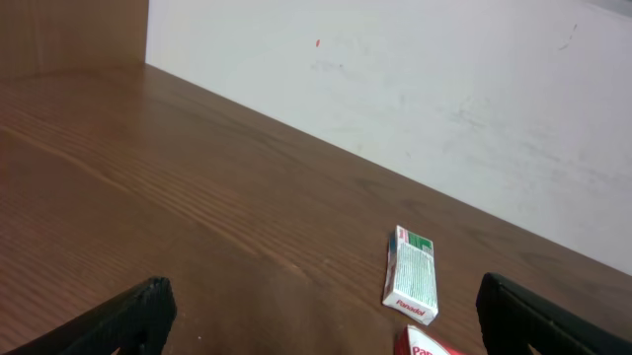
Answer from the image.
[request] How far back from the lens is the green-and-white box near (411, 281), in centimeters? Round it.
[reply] approximately 33 centimeters
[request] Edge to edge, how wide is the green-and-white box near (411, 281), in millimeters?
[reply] approximately 52 millimeters
